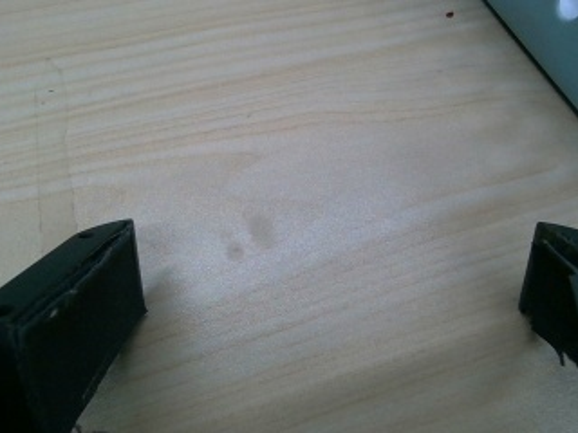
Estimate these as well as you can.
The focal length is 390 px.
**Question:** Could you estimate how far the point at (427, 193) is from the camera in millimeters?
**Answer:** Around 110 mm

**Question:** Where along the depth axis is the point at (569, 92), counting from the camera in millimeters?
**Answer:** Around 119 mm

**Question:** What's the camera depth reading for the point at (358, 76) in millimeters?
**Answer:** Around 130 mm

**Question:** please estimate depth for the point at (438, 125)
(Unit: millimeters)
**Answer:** Around 120 mm

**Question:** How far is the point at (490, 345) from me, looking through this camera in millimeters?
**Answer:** Around 92 mm

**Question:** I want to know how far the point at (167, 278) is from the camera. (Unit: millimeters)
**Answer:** Around 101 mm

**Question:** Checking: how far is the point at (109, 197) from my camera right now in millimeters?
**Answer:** Around 111 mm

